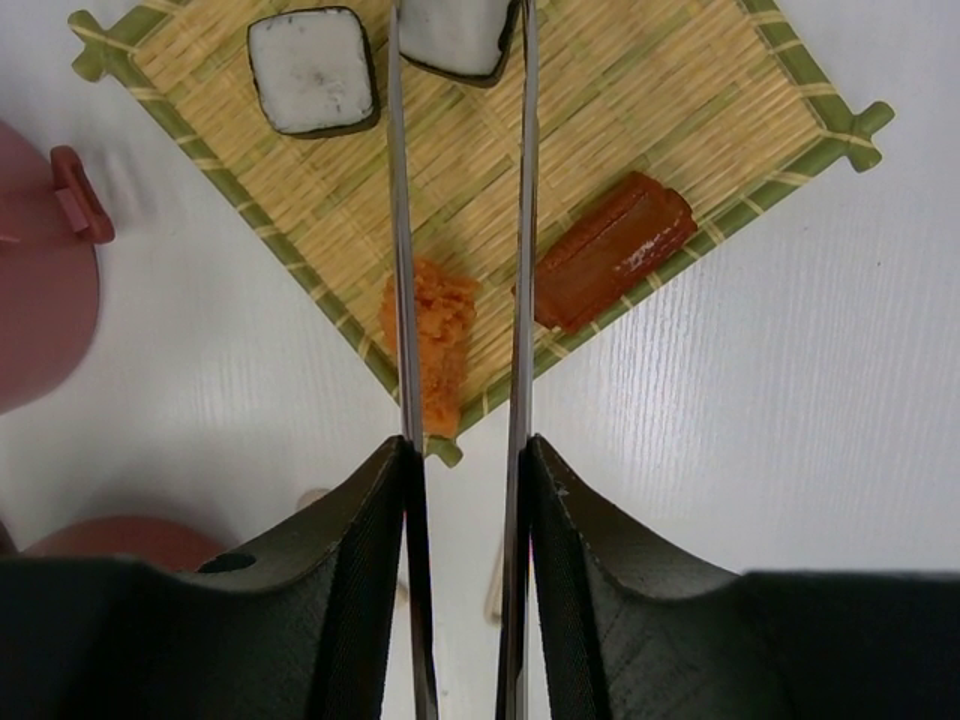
the black-wrapped white roll depth estimate - 21 cm.
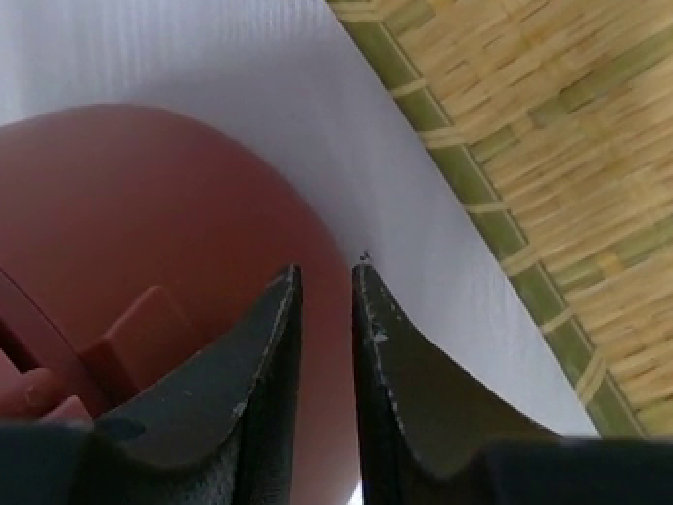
the lunch box located at (x=10, y=265) depth estimate - 14 cm.
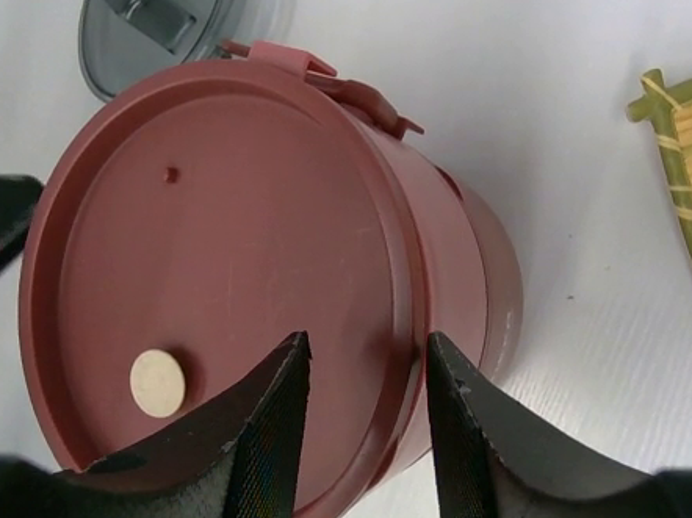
the lidded lunch box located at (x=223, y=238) depth estimate - 19 cm.
